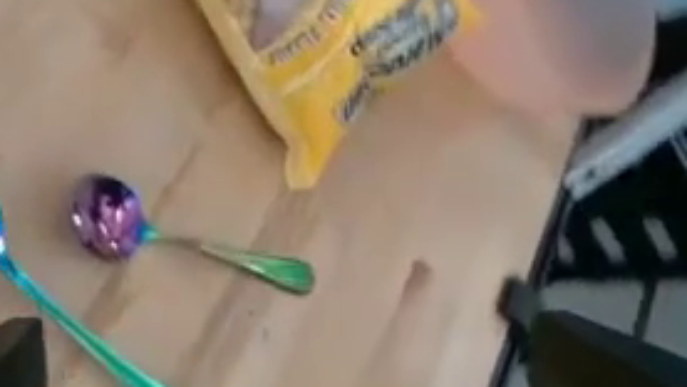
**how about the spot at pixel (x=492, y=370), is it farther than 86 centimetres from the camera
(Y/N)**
N.

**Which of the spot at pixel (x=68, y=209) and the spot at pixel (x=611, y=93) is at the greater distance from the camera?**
The spot at pixel (x=611, y=93) is further.

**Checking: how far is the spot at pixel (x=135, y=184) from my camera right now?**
About 30.1 centimetres.

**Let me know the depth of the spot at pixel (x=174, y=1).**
Somewhere near 32.6 centimetres.

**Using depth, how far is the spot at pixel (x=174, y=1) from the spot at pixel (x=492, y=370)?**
They're about 27.4 centimetres apart.

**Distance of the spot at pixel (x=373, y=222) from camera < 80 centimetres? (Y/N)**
Y.

